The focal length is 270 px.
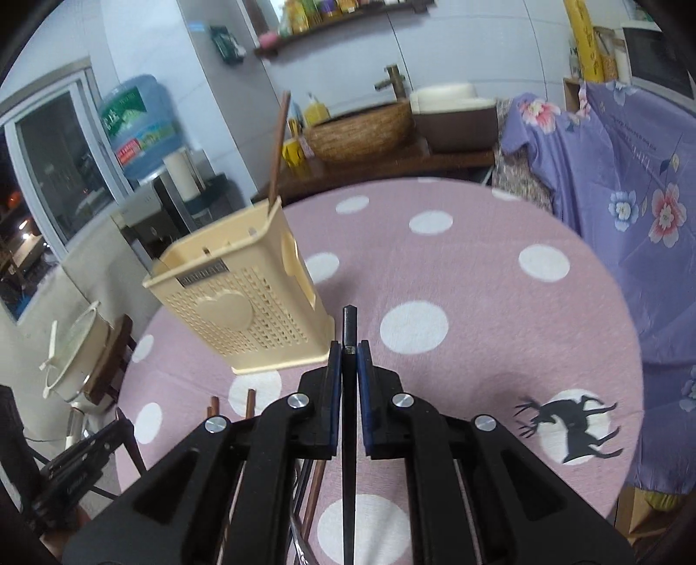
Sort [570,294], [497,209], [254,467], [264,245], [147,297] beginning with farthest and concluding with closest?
[147,297], [497,209], [570,294], [264,245], [254,467]

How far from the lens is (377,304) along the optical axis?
1.009 ft

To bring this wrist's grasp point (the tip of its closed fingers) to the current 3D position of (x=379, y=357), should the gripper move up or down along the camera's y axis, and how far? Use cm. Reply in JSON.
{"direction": "down", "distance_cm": 3.9}

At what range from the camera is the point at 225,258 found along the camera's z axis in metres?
0.179

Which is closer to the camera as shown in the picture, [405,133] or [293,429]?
[293,429]

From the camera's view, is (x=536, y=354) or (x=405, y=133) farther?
(x=405, y=133)

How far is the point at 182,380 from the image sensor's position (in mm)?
305

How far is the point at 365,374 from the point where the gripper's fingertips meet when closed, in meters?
0.034

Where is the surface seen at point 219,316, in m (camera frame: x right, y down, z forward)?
(-0.117, 0.032, 0.220)

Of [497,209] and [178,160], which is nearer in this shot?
[497,209]

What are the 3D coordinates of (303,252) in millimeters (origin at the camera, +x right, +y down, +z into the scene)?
(-76, -48, 449)

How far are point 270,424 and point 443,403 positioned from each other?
0.578 ft

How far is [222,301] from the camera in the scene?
0.677 ft

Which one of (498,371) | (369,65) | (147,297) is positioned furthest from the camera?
(147,297)

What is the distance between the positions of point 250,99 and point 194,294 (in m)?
1.008

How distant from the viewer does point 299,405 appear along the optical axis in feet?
0.247

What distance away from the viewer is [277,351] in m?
0.261

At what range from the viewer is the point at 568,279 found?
0.233 m

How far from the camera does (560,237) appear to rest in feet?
0.928

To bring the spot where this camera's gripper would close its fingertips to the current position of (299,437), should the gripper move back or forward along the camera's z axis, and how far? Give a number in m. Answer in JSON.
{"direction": "back", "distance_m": 0.062}

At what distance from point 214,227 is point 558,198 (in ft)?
2.388

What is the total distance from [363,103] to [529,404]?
3.813 feet

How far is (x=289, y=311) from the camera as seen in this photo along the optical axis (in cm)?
22.1

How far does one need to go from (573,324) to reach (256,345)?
0.324 meters

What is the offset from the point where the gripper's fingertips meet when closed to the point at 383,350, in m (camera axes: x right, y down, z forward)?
(0.033, 0.032, 0.129)

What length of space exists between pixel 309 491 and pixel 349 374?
0.144 m

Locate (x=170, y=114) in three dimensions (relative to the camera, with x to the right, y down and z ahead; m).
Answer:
(-0.677, -0.631, 0.697)
